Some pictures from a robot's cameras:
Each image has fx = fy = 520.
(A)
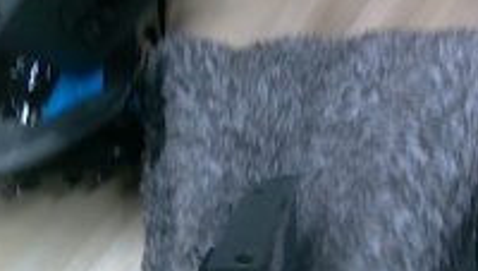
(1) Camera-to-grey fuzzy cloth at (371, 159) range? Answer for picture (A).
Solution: 4.2 in
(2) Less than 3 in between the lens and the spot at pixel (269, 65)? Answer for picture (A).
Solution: no
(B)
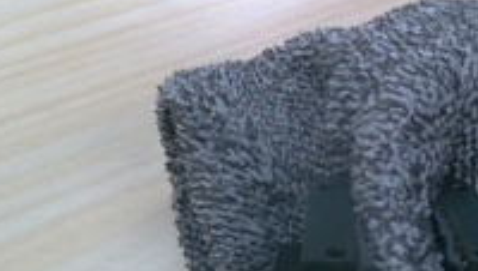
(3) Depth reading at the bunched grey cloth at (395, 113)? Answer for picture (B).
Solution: 3.3 in
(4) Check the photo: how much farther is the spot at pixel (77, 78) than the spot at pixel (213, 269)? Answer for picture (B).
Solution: 2.9 in
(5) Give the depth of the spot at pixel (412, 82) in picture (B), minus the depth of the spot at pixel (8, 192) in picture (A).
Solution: -2.4 in
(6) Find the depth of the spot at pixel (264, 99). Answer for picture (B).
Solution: 4.0 in
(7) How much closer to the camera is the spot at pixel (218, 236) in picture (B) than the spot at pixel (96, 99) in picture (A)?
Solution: 0.8 in
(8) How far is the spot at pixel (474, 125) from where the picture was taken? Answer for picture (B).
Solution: 3.5 in
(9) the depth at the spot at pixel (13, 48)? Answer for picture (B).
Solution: 7.2 in
